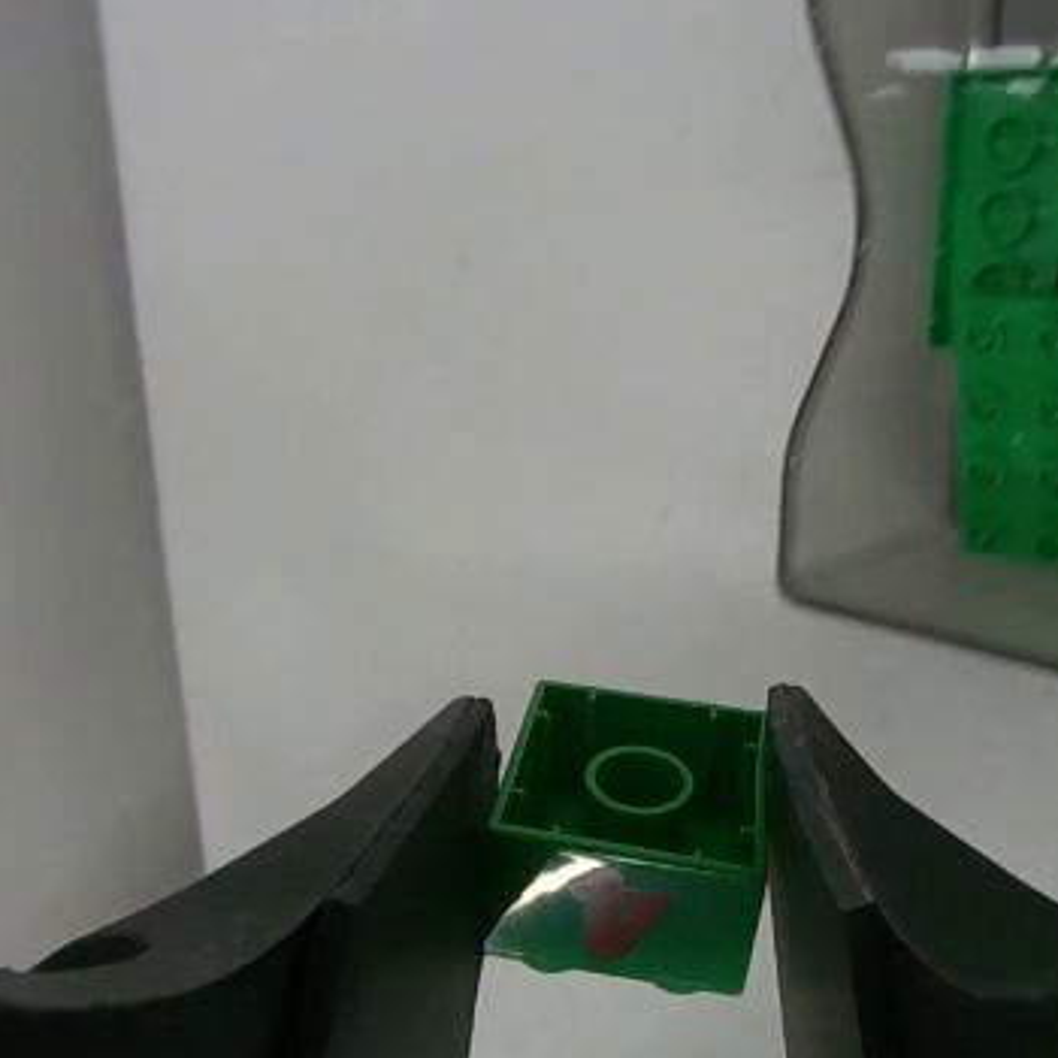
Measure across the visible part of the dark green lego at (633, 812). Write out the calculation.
True span ≈ 3.4 cm
Endpoints: (610, 975), (650, 697)
Span in pixels = √((650 - 610)² + (975 - 697)²) = 281 px
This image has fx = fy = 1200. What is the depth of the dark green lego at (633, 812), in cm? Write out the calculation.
Depth = focal length · true span / span in pixels = 1200 · 3.4 / 281 = 14.5 cm
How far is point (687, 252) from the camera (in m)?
0.346
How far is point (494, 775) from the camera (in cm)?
13.6
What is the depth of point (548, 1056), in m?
0.471
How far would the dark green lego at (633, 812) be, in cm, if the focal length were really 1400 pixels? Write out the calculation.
Depth = focal length · true span / span in pixels = 1400 · 3.4 / 281 = 16.9 cm
